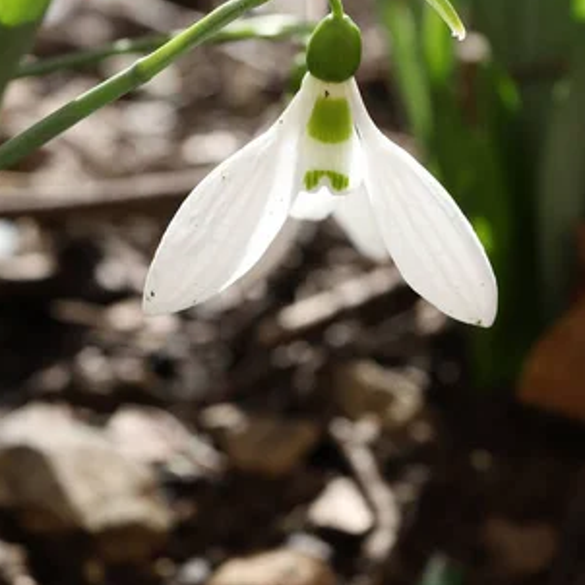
**Question:** Pixel (x=452, y=254) further away than the small stone at pixel (x=72, y=483)? Reply YES or NO.
**Answer:** NO.

**Question:** What's the as-the-crow-flies distance from the snowdrop flower at pixel (x=314, y=188) to the small stone at pixel (x=72, y=483) in cm? No need to be exact.
**Answer:** 12 centimetres.

**Question:** dist pixel (x=523, y=477) to pixel (x=452, y=254) in cm? No need to be exact.
**Answer:** 13 centimetres.

**Question:** Measure how far pixel (x=572, y=423) and pixel (x=66, y=270) are from each other. In cm, please. No need to be exact.
**Answer:** 9 centimetres.

**Question:** Identify whichever of pixel (x=66, y=270) and the snowdrop flower at pixel (x=314, y=188) lies farther from the camera.
**Answer:** Pixel (x=66, y=270).

**Question:** distance camera pixel (x=523, y=477)
In cm, please. No need to be exact.
**Answer:** 38 centimetres.

